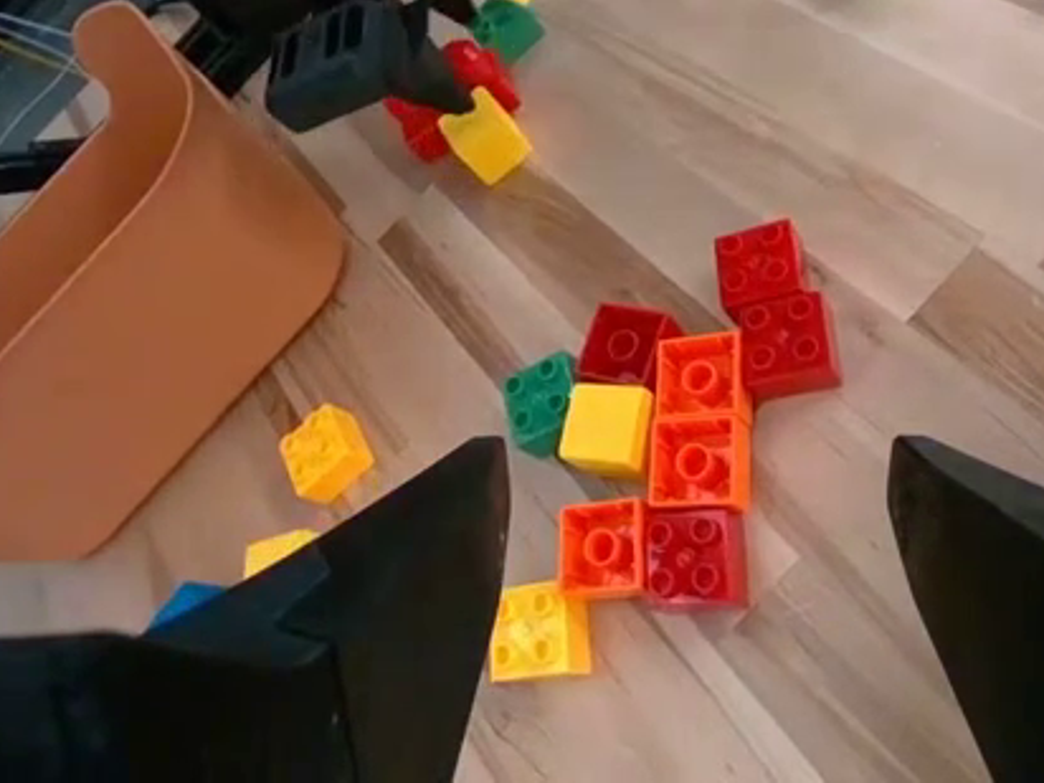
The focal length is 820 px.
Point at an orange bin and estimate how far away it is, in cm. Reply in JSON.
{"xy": [26, 399], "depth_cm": 34.7}
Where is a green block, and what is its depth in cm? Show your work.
Location: (541, 386)
Edges: (539, 361), (539, 454)
Apparent size = 454 − 361 = 93 px
True size ≈ 3.8 cm
Distance from the camera = focal length × true size / apparent size = 820 × 3.8 / 93 = 33.5 cm
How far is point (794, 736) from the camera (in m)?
0.263
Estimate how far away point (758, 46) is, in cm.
38.5
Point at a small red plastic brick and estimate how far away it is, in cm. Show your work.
Location: (693, 538)
Edges: (647, 560), (746, 560)
Apparent size = 746 − 647 = 99 px
True size ≈ 3.4 cm
Distance from the camera = focal length × true size / apparent size = 820 × 3.4 / 99 = 28.2 cm
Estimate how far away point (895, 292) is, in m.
0.308
